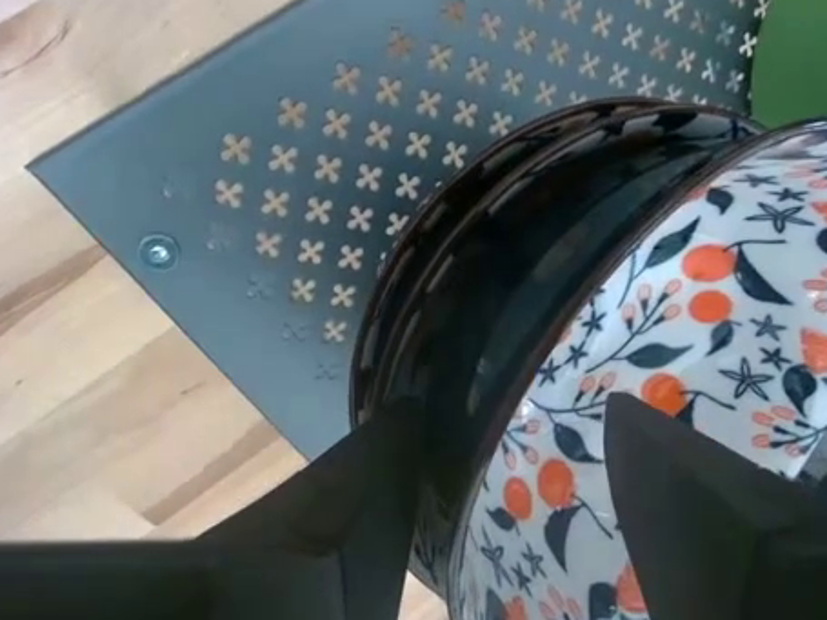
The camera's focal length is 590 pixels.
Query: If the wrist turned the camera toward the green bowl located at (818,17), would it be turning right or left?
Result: Right
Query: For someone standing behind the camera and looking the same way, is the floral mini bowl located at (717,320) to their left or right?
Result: Right
